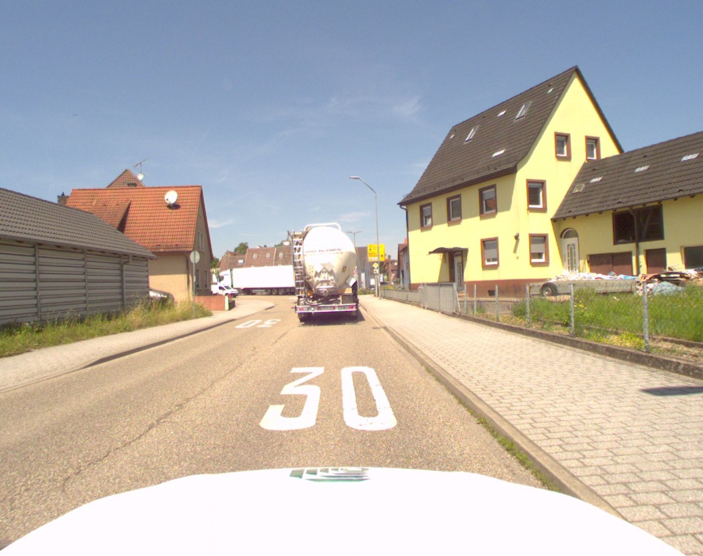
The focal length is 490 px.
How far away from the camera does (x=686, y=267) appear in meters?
20.5

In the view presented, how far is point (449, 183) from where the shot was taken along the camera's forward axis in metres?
30.3

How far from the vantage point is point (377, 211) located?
37945 mm

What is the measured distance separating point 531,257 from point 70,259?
23.5 metres

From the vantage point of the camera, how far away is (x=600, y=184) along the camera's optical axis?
25.5 m

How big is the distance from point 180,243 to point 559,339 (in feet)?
89.2

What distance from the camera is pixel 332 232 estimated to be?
18288mm

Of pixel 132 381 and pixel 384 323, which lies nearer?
pixel 132 381

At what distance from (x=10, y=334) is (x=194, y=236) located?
21.1 m

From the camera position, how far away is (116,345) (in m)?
12.2

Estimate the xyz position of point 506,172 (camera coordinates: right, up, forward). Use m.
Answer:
(7.83, 5.33, 25.62)

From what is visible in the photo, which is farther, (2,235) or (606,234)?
(606,234)

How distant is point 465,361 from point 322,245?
10400 mm

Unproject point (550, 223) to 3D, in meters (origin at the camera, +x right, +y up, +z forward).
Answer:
(10.38, 2.81, 26.49)

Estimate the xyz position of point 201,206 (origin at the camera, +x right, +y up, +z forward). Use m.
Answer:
(-11.58, 5.43, 36.71)

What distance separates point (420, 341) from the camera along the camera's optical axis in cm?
1145

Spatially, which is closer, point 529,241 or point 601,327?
point 601,327

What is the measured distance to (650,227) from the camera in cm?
2309

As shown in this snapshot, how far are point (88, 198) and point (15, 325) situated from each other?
81.0ft

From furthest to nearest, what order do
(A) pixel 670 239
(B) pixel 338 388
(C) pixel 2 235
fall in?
1. (A) pixel 670 239
2. (C) pixel 2 235
3. (B) pixel 338 388

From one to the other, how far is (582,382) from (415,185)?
98.6 feet

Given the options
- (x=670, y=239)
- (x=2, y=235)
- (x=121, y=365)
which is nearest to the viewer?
(x=121, y=365)

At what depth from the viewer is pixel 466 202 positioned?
1145 inches
